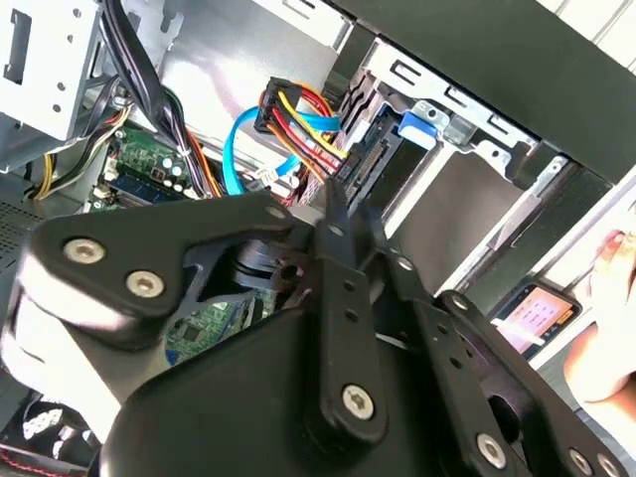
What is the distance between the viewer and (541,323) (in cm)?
41.9

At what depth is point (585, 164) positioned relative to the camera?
16.4 cm

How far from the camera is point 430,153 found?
0.605ft

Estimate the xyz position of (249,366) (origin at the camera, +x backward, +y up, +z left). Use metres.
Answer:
(-0.069, -0.023, 0.012)

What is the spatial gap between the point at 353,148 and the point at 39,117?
0.138 meters

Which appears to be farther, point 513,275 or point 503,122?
point 513,275

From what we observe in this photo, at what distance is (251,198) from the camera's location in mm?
112

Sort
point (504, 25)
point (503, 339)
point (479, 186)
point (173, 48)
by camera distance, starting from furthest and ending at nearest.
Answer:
point (173, 48) → point (479, 186) → point (504, 25) → point (503, 339)

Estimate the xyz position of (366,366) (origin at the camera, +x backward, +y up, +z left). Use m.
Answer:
(-0.071, -0.024, -0.009)

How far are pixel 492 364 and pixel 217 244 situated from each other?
77 mm

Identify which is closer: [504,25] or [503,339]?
[503,339]

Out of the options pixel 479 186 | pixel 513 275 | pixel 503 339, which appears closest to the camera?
pixel 503 339

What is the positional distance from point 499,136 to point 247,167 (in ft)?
0.739

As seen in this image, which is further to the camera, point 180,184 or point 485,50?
point 180,184

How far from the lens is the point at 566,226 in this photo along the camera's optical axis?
0.176 metres

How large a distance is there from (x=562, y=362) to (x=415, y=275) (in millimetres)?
531

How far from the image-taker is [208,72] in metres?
0.310

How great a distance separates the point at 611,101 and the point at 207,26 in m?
0.265

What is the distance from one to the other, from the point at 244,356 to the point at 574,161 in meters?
0.166

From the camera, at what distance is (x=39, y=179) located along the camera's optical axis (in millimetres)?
348

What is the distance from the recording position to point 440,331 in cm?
9.4

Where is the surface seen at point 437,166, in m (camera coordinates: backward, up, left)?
(-0.185, 0.033, -0.057)

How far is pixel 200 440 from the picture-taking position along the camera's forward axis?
54 millimetres
